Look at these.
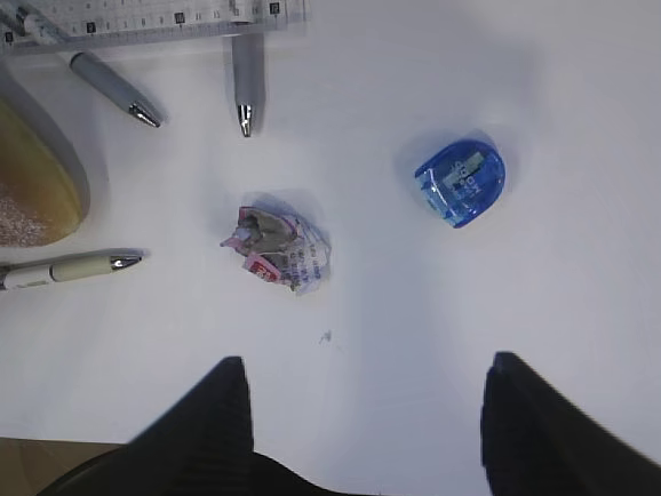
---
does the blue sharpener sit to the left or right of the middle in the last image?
right
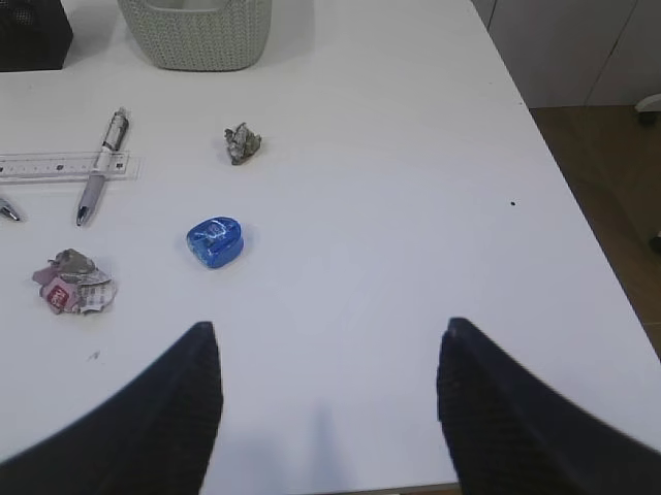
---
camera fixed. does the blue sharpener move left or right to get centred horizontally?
right
